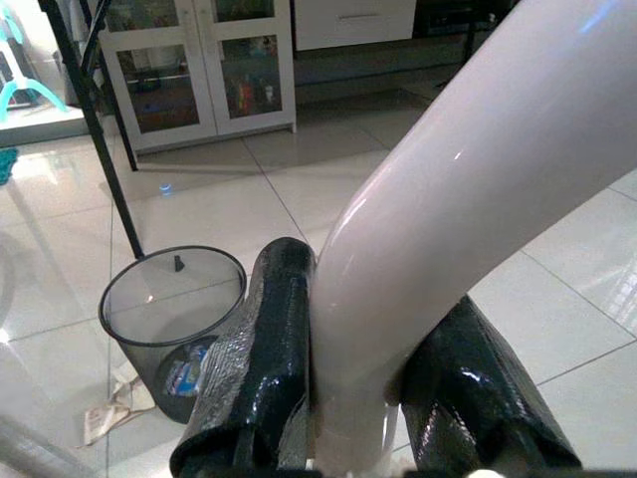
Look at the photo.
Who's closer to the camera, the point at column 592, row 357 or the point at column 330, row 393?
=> the point at column 330, row 393
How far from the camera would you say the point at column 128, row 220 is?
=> 39.4 inches
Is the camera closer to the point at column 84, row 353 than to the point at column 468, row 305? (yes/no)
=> no
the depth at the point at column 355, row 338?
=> 2.4 inches
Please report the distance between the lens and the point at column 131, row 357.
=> 25.7 inches
